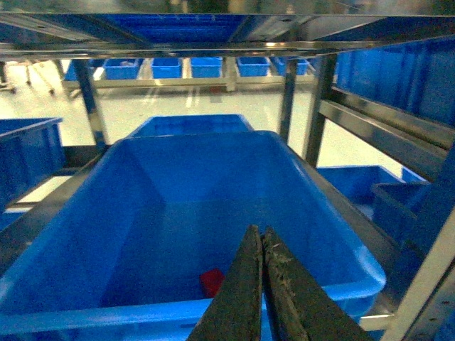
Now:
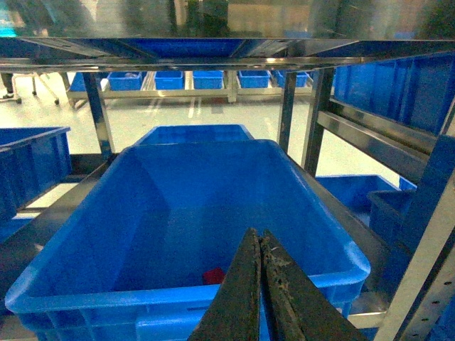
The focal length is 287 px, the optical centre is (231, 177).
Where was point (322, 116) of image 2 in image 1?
[324, 105]
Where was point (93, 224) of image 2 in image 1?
[81, 224]
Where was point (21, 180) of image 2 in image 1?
[10, 174]
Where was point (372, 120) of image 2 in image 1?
[378, 109]
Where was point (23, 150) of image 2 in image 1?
[11, 143]
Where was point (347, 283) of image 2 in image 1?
[360, 296]
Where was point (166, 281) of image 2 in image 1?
[161, 282]
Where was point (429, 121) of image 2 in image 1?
[440, 111]
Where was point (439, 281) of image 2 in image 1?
[451, 281]
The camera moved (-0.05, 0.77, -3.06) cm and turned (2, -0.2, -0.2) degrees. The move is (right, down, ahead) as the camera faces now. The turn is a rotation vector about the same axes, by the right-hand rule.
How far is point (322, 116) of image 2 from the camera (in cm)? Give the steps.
Match in image 1: (324, 105)
Lens distortion: small
With the camera's turn undone = (324, 105) rotated by (-2, 0.2, 0.2) degrees = (325, 116)
Shift in x = 325 - 322 = 3 px, too small to triangulate
Estimated depth ≈ 99.0 cm
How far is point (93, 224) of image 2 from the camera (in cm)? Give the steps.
Match in image 1: (81, 224)
Lens distortion: small
With the camera's turn undone = (81, 224) rotated by (-2, 0.2, 0.2) degrees = (81, 234)
Shift in x = 81 - 93 = -12 px
Pixels from centre = 81 - 231 = -150 px
Depth = (focal length × move right - pixels from centre × move ahead) / shift = (287 × (-0.05) - (-150) × (-3.06)) / (-12) = (-14.35 - 459) / (-12) = -473.35 / (-12) = 39.4 cm
